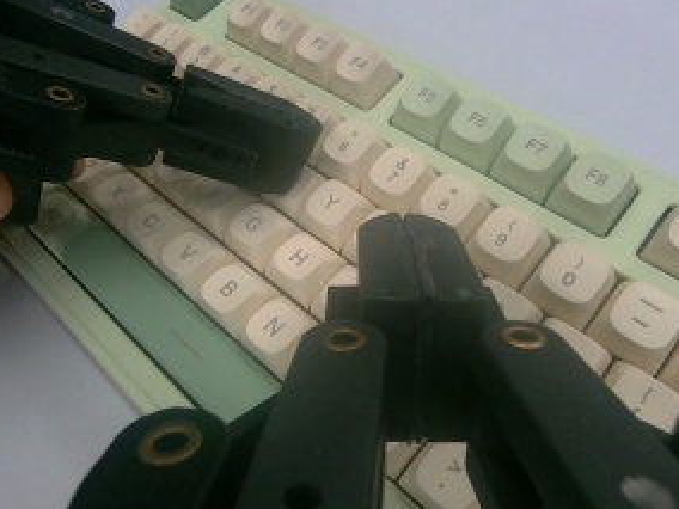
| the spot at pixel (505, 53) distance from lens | 22.1 centimetres |
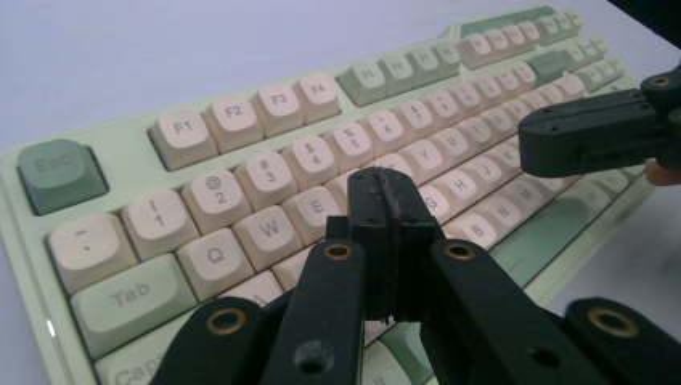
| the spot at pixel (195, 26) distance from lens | 20.7 centimetres |
